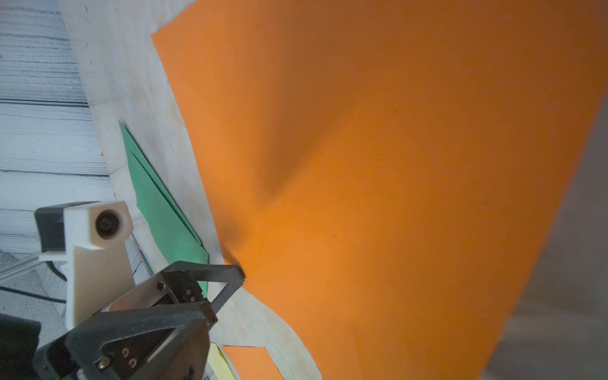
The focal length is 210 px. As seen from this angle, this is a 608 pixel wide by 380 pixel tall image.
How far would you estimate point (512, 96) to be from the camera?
0.049m

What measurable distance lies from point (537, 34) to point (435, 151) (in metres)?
0.028

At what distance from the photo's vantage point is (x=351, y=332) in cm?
11.7

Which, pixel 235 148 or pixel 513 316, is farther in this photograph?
pixel 235 148

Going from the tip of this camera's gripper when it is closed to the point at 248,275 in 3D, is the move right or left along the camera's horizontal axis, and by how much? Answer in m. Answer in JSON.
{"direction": "left", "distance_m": 0.044}

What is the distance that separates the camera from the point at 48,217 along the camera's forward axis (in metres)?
0.136

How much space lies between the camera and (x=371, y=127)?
0.072m

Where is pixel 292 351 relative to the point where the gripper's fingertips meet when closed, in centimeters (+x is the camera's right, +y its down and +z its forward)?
(-0.7, 6.7, 8.1)

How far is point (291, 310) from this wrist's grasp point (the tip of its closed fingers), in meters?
0.062

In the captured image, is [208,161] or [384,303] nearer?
[384,303]

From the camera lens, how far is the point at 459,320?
0.246 feet

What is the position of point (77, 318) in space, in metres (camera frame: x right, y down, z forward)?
(-0.139, 0.069, 0.132)

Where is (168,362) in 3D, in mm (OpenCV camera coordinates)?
(-42, 48, 68)

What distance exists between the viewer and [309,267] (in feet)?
0.396

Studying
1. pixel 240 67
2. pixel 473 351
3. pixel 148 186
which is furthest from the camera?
pixel 148 186

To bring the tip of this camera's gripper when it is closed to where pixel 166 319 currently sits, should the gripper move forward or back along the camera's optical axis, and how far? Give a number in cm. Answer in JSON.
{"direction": "forward", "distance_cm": 2.8}

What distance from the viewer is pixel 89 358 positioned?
0.120m

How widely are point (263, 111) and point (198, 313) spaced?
4.43 inches

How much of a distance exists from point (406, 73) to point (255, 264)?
147 millimetres

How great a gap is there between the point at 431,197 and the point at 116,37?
0.893ft

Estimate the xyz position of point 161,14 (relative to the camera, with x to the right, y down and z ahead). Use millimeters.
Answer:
(-85, -105, 130)

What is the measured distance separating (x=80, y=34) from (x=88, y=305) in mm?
307

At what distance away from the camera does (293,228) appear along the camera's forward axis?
0.118 metres

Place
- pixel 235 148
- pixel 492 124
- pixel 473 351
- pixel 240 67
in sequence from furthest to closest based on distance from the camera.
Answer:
pixel 235 148, pixel 240 67, pixel 473 351, pixel 492 124

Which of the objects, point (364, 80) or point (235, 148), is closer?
point (364, 80)

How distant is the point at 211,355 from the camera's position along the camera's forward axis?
17.55 inches

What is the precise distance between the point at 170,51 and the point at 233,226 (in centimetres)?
11.7
